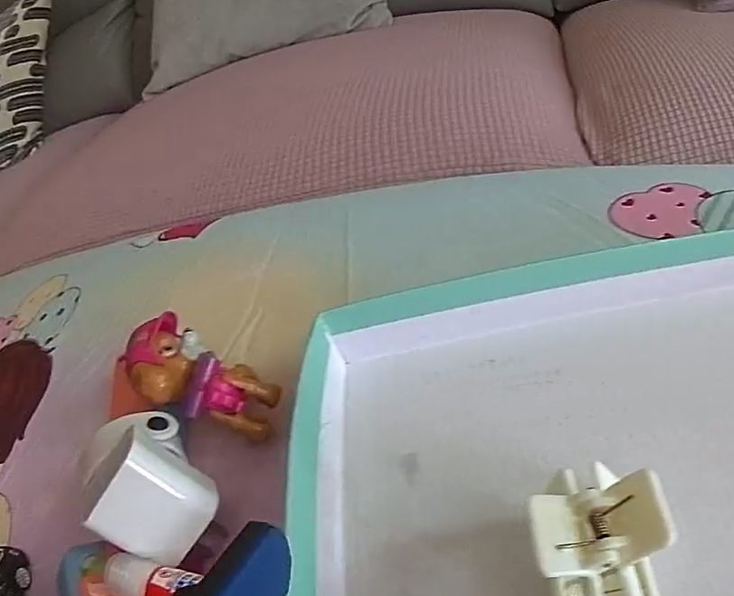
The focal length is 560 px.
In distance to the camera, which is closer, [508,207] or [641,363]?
[641,363]

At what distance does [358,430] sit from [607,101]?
0.382 metres

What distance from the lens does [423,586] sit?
0.165 m

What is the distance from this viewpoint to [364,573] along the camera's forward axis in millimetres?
175

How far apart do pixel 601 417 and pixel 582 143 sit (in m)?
0.310

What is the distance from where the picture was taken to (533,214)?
294 mm

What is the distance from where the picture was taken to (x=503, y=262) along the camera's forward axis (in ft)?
0.887

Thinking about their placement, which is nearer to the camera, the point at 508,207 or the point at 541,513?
the point at 541,513

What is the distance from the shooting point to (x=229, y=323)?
0.301 meters

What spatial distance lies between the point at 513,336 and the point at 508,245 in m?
0.068

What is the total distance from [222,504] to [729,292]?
240 millimetres

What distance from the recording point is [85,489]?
198 mm

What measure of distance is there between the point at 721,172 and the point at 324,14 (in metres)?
0.607

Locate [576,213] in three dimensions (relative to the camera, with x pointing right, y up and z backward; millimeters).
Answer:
(111, 47, -284)

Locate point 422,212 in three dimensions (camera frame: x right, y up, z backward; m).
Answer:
(0.031, 0.050, -0.324)

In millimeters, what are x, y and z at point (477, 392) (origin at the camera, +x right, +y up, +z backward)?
(43, -38, -215)

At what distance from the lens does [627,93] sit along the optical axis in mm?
426

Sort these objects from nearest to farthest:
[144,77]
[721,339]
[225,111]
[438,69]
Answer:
1. [721,339]
2. [438,69]
3. [225,111]
4. [144,77]

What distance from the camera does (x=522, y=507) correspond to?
0.173 meters

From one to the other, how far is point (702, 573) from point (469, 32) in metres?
0.662

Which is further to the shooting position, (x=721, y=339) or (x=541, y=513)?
(x=721, y=339)

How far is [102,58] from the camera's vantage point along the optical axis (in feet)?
3.194

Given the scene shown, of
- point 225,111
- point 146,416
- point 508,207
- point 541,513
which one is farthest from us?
point 225,111
